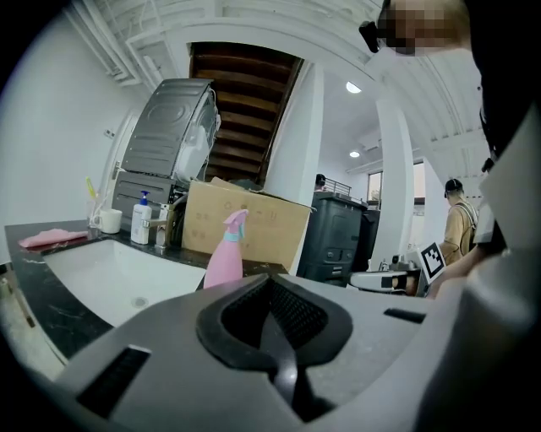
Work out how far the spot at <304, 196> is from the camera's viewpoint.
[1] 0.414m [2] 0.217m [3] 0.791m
3
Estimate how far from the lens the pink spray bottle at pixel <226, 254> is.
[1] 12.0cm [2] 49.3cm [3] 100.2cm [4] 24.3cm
4
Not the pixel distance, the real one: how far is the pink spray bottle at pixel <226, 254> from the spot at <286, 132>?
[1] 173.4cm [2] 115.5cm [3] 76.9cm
1
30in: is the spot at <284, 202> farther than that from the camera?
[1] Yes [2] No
2
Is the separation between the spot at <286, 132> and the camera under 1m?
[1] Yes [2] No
2
